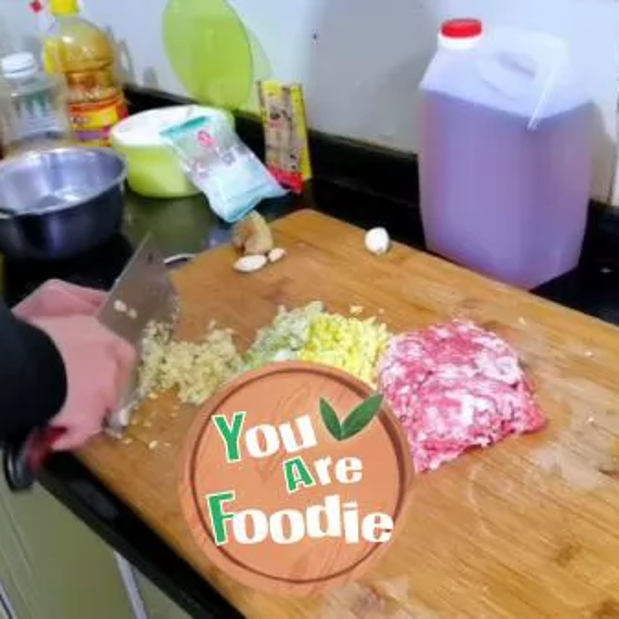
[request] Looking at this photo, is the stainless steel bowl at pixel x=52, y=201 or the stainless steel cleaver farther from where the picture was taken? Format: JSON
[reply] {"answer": "stainless steel bowl"}
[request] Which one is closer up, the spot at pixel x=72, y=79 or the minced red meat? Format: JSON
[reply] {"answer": "minced red meat"}
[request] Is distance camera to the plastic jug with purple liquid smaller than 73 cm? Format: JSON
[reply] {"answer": false}
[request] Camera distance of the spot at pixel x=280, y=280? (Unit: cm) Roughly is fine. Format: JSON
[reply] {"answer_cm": 121}
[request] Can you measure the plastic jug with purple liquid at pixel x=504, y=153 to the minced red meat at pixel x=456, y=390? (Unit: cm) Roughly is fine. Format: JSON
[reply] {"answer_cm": 26}
